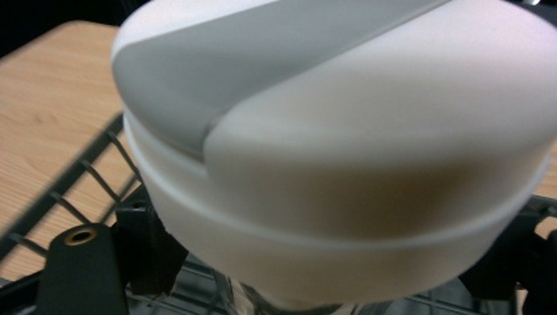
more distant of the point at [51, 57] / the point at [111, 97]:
the point at [51, 57]
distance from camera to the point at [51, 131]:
29.2 cm
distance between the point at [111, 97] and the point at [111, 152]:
8.9 cm
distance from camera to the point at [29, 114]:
30.9 cm
